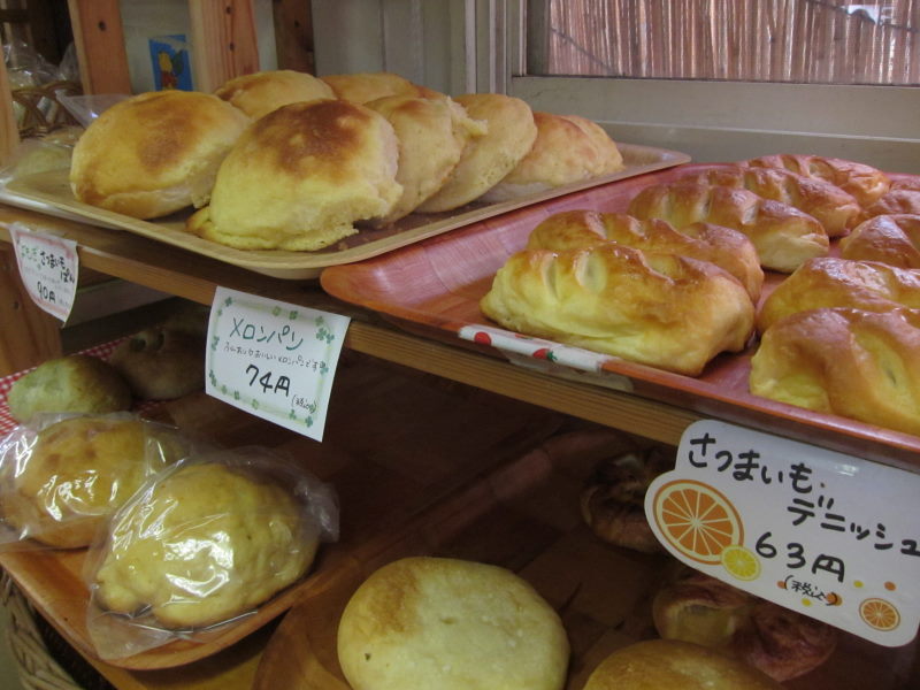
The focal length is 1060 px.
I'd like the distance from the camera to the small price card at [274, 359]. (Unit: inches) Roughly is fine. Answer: approx. 22 in
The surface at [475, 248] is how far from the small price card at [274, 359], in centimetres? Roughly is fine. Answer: approx. 13 cm
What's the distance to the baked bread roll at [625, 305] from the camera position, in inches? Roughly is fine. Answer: approx. 19 in
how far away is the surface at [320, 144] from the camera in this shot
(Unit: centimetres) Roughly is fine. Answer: approx. 57 cm
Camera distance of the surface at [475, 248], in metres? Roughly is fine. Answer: approx. 0.60 m
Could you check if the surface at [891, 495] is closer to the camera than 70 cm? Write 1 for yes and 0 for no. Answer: 1
